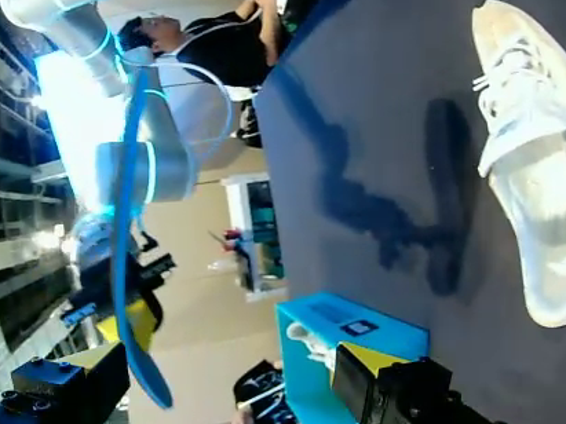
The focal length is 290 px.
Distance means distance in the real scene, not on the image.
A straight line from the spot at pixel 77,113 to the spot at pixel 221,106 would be 106 cm long.
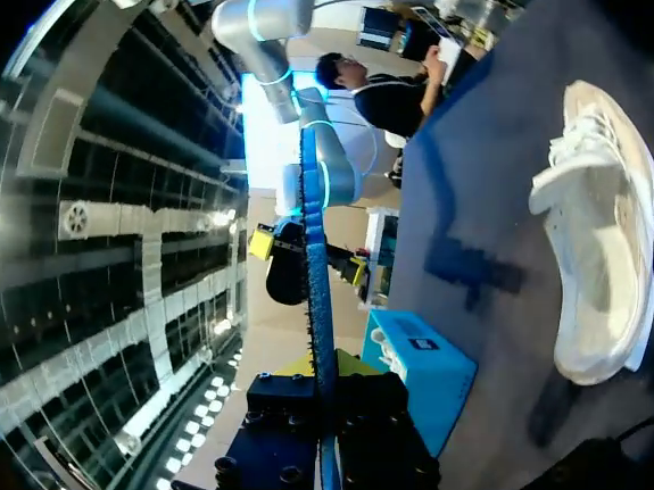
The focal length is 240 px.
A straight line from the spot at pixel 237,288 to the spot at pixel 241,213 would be 223 cm long.
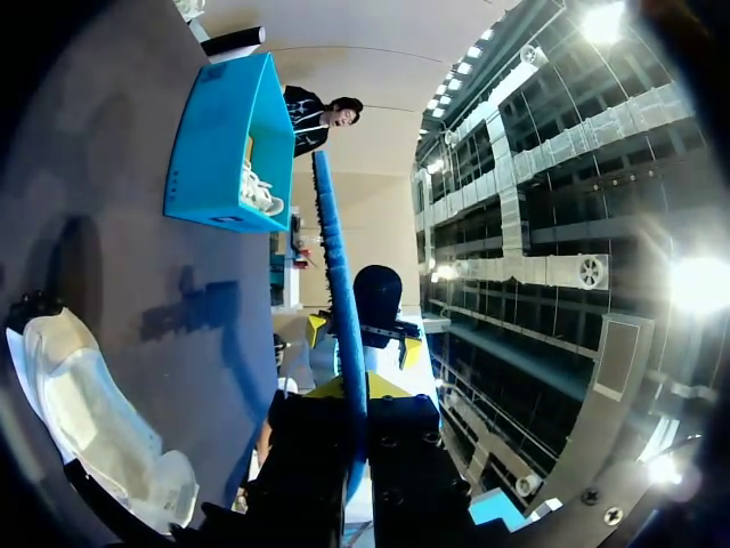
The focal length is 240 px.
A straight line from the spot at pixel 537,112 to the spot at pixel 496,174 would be 179 cm long.
